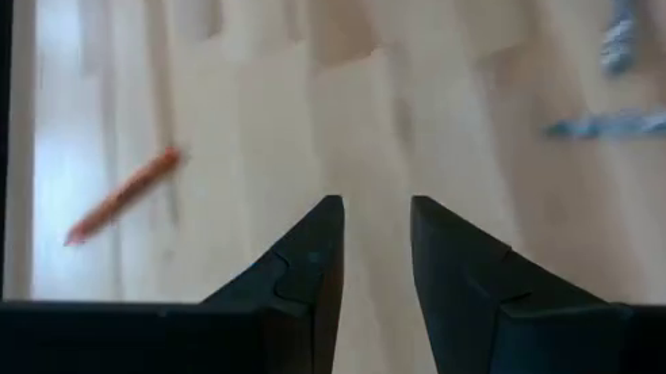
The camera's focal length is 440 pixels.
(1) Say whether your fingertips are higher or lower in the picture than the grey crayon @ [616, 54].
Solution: lower
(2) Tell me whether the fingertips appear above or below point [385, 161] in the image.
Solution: below
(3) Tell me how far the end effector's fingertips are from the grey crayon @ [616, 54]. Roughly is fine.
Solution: 0.16 meters
